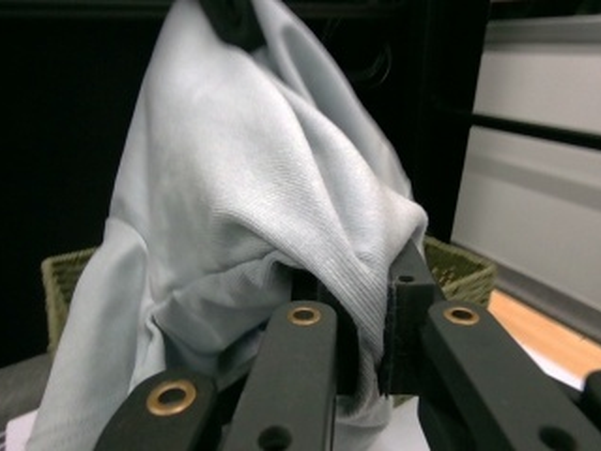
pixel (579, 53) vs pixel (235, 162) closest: pixel (235, 162)
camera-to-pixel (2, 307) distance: 109.4cm
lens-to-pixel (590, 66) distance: 118.1cm
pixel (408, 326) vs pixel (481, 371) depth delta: 2.5cm
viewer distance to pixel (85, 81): 96.4cm
